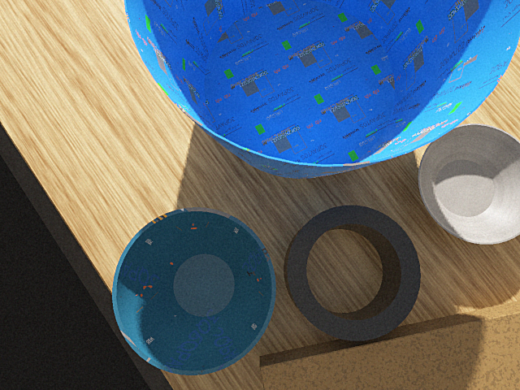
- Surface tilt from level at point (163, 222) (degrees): 75
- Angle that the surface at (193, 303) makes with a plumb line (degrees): 90
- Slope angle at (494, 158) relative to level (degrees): 41
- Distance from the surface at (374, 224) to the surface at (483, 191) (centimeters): 12.7
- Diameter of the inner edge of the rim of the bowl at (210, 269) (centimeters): 12.0
